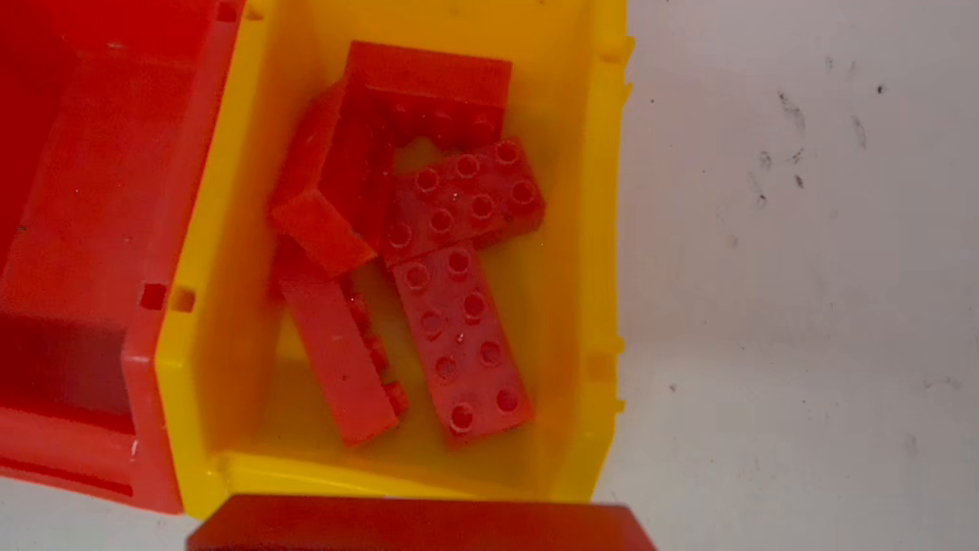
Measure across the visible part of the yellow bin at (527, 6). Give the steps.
True size ≈ 12.0 cm
Edges: (192, 218), (614, 232)
Size in the image = √((614 - 192)² + (232 - 218)²) = 422 px
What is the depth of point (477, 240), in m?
0.24
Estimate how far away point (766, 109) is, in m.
0.27
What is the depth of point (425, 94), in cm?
24.3
